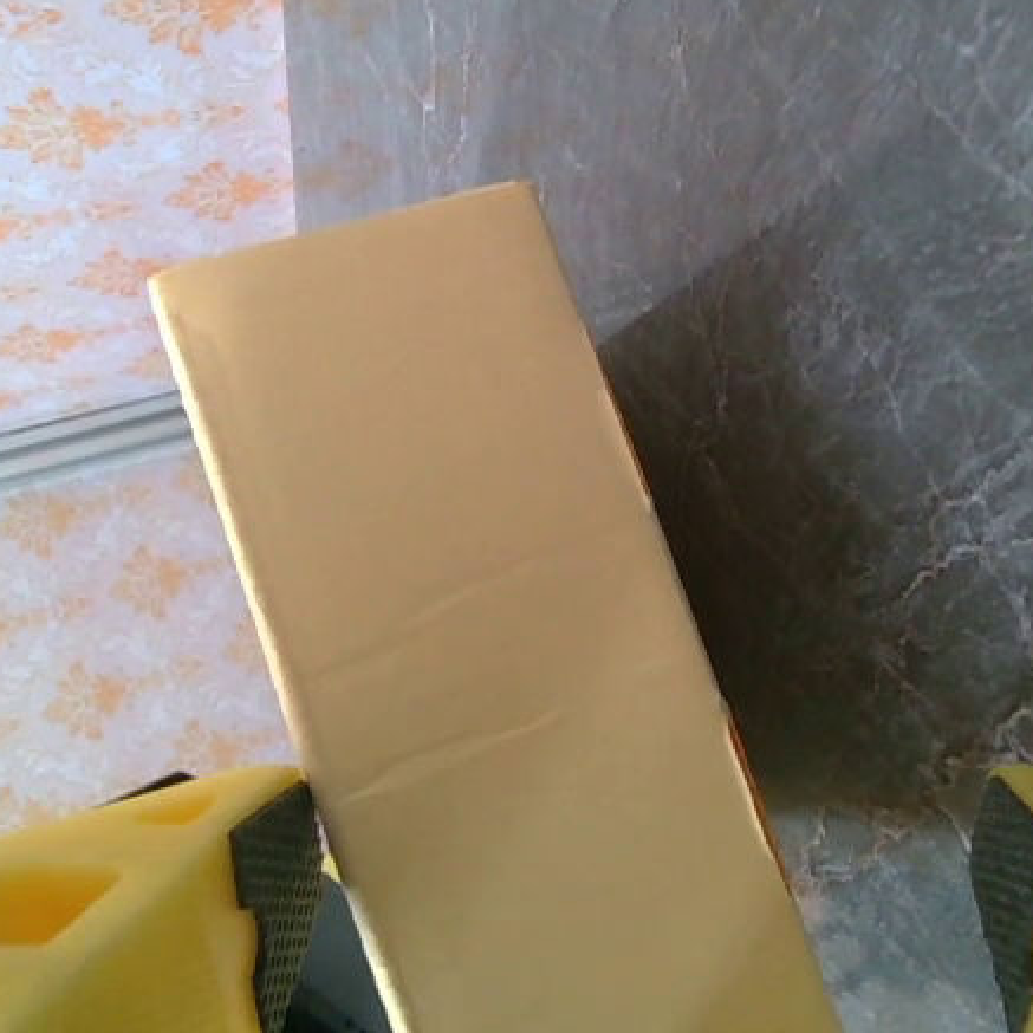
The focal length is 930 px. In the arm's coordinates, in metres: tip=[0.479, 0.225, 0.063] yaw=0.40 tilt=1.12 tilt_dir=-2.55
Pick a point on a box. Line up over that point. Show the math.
Box: at (495, 677)
Going straight down, the gripper lands at: (646, 805)
Gap right in the picture ≈ -0.013 m
Gap up in the picture ≈ 0.012 m
Picture right, in the arm's axes = (cos(yaw), sin(yaw)) = (cos(0.40), sin(0.40)) = (0.921, 0.389)
Picture up, in the arm's axes = (-sin(yaw), cos(yaw)) = (-0.389, 0.921)
Move = gap right × picture right + gap up × picture up = -0.013 × (0.921, 0.389) + 0.012 × (-0.389, 0.921) = (-0.017, 0.006) m
Goal = tip + move = (0.479, 0.225) + (-0.017, 0.006) = (0.462, 0.231) m
Distance to move = √((-0.017)² + 0.006²) = 0.018 m
Lined up to begin with (within 0.02 m)? 0.018 < 0.02, so yes
